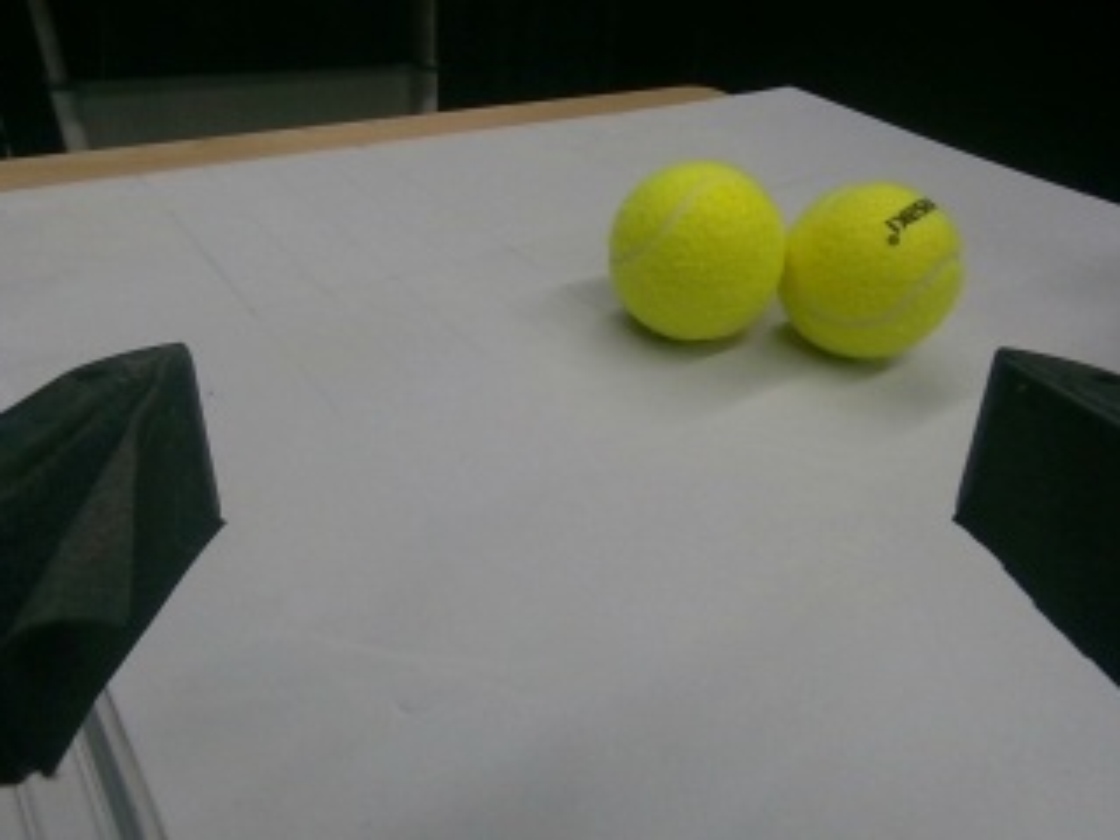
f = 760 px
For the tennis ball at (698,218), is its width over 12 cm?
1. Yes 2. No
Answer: 2
